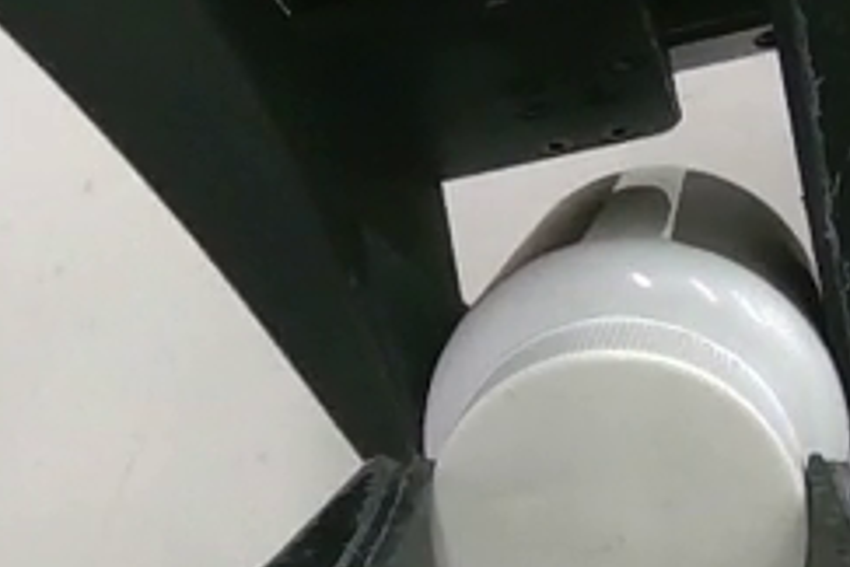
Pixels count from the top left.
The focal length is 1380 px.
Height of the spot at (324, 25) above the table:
26.0 centimeters
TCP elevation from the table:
23.2 centimeters
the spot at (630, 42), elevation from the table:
25.1 centimeters
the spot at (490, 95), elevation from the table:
24.4 centimeters
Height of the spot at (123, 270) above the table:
0.0 centimeters
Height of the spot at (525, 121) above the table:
23.8 centimeters
